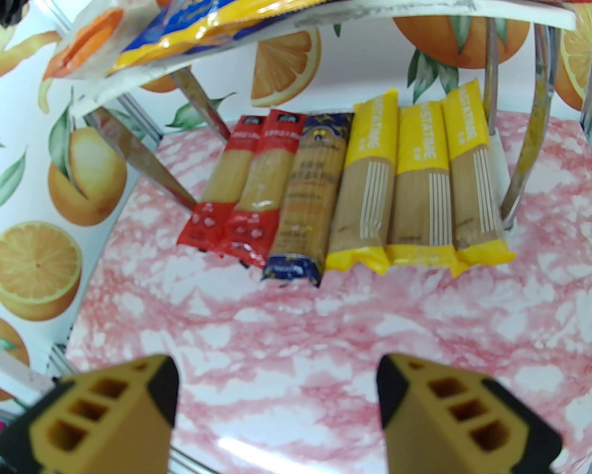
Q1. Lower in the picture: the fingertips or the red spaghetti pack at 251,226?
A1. the fingertips

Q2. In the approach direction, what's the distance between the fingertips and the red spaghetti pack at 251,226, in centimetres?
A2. 30.9 centimetres

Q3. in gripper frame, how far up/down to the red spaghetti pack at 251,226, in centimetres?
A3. down: 10.6 centimetres

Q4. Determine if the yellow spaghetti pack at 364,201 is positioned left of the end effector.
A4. no

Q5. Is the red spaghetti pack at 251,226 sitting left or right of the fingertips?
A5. left

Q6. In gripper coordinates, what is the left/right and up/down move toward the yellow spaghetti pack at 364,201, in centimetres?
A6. right: 9.8 centimetres and down: 5.0 centimetres

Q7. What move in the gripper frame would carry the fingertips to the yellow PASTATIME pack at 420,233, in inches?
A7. right: 6.1 inches, down: 2.7 inches and forward: 8.6 inches

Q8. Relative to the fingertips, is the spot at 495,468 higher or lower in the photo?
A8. lower

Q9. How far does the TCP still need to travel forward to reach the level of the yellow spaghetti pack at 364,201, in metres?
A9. 0.261 metres

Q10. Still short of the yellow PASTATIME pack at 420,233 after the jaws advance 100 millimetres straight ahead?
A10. yes

